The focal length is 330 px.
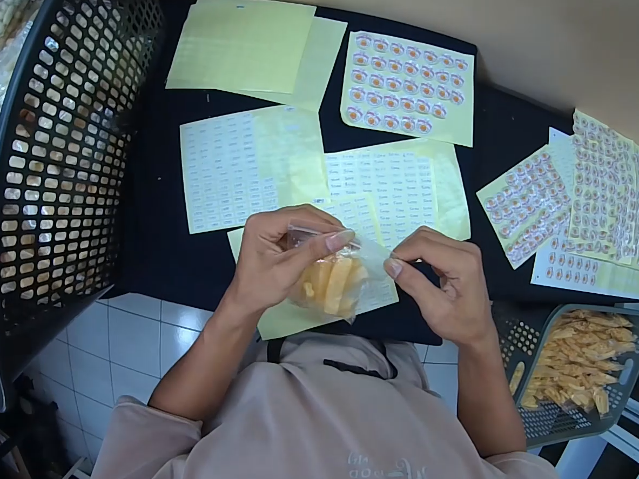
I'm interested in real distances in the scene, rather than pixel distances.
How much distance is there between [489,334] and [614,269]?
62.6cm

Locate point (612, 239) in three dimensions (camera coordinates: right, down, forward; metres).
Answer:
(0.662, 0.008, 0.538)

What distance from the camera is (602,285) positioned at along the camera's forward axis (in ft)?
1.840

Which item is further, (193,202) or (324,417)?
(193,202)

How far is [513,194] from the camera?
53.7 cm

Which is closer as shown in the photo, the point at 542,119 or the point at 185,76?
the point at 185,76

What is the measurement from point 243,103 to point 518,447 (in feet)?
1.969

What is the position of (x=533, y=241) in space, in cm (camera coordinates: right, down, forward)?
(40.6, 0.7, 54.2)

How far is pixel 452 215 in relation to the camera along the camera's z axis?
1.524 feet

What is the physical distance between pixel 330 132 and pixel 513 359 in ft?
2.270

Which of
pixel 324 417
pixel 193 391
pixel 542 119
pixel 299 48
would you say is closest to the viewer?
pixel 324 417

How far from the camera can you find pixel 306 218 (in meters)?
0.275

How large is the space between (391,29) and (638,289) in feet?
2.872

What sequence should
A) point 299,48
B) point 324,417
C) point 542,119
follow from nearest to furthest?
point 324,417 < point 299,48 < point 542,119

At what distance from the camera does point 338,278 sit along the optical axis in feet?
0.996

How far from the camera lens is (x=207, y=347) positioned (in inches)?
12.26

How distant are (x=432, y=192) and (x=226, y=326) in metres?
0.336

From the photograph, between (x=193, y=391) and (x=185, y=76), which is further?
(x=185, y=76)

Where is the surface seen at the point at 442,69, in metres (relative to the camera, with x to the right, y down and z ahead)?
(0.192, -0.270, 0.454)

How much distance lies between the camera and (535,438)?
74.9cm

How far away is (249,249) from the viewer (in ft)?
0.926

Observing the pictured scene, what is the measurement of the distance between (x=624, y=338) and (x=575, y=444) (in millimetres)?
527

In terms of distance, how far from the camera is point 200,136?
0.454 m
